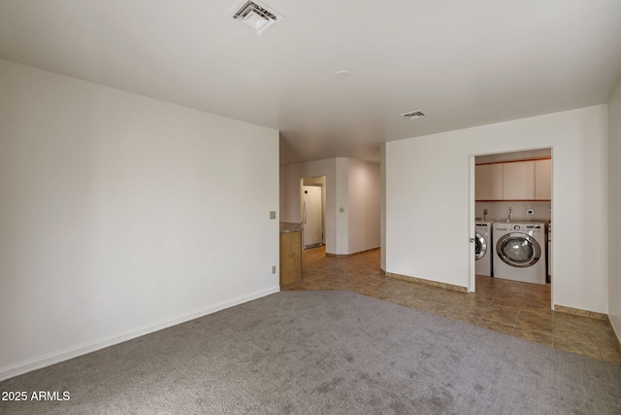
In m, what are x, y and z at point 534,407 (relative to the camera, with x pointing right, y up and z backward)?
(1.50, -1.34, -1.80)

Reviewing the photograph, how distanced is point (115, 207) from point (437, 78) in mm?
3359

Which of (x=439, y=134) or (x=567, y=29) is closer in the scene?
(x=567, y=29)

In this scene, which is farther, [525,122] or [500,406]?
[525,122]

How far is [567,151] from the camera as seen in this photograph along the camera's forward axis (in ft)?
10.9

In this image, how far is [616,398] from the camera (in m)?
1.88

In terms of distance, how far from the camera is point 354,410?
5.81 ft

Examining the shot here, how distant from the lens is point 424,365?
2.27 metres

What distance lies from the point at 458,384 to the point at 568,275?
2.53 meters

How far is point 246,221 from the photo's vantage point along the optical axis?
12.7ft

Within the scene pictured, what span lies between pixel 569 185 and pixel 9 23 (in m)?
5.48

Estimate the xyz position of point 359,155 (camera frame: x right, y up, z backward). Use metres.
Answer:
(1.18, 1.27, -6.46)

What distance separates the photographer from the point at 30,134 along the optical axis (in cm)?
229

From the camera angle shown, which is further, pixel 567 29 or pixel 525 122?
pixel 525 122

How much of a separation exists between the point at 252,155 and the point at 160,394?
2.91 metres

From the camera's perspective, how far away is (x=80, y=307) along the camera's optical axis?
2504 millimetres

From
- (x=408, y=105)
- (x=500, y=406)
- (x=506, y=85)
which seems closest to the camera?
(x=500, y=406)

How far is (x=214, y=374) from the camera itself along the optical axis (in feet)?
7.14

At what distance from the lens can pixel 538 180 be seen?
16.0ft

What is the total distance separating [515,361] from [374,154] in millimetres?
4757

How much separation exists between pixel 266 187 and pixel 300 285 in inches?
70.5

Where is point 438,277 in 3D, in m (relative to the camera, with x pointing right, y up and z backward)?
(2.13, -1.16, -4.46)

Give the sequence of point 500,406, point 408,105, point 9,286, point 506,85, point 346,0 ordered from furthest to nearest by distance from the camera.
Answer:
point 408,105, point 506,85, point 9,286, point 500,406, point 346,0
